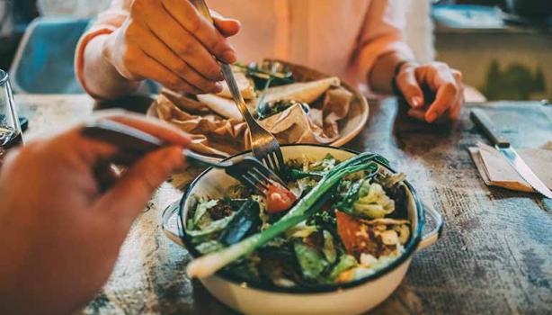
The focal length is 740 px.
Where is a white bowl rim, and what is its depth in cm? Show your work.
Position in the image: (319, 287)
Opposite edges: (181, 235), (416, 246)
Apparent size = √((416 − 181)² + (246 − 235)²) = 235 px
Real size ≈ 18.5 cm
Depth = focal length × real size / apparent size = 740 × 18.5 / 235 = 58.3 cm
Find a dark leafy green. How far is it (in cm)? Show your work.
Position in the image: (242, 223)
Opposite edges: (224, 244), (258, 203)
Apparent size = √((258 − 224)² + (244 − 203)²) = 53 px
Real size ≈ 4.4 cm
Depth = focal length × real size / apparent size = 740 × 4.4 / 53 = 61.4 cm
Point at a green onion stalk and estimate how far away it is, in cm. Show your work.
Position in the image: (288, 220)
Opposite edges: (189, 275), (378, 155)
Apparent size = √((378 − 189)² + (275 − 155)²) = 224 px
Real size ≈ 18.4 cm
Depth = focal length × real size / apparent size = 740 × 18.4 / 224 = 60.8 cm
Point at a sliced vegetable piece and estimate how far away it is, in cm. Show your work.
Position in the image: (373, 202)
Opposite edges: (359, 193), (393, 211)
Apparent size = √((393 − 359)² + (211 − 193)²) = 38 px
Real size ≈ 3.3 cm
Depth = focal length × real size / apparent size = 740 × 3.3 / 38 = 64.3 cm
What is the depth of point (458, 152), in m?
0.867
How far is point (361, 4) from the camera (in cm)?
118.6
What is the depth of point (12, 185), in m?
0.500
